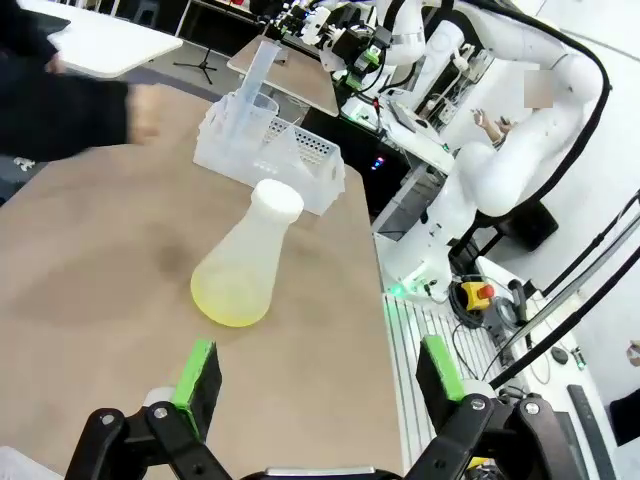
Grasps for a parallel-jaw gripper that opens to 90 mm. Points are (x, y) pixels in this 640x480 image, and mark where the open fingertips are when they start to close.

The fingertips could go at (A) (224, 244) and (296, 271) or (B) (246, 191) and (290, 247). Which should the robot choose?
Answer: B

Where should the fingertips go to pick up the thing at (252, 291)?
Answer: [[241, 197], [290, 243]]

